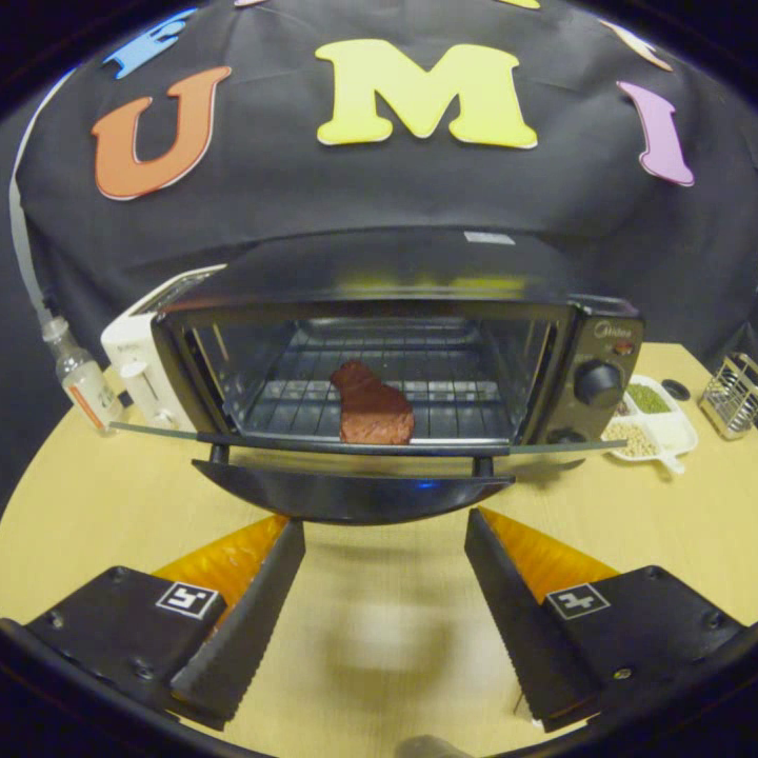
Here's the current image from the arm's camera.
the food seen at x=374, y=406 z distance from camera: 28.6 centimetres.
the food seen at x=374, y=406 - width: 5.8 centimetres.
point-to-point distance the food seen at x=374, y=406–the white tray seen at x=669, y=430: 36.0 centimetres.
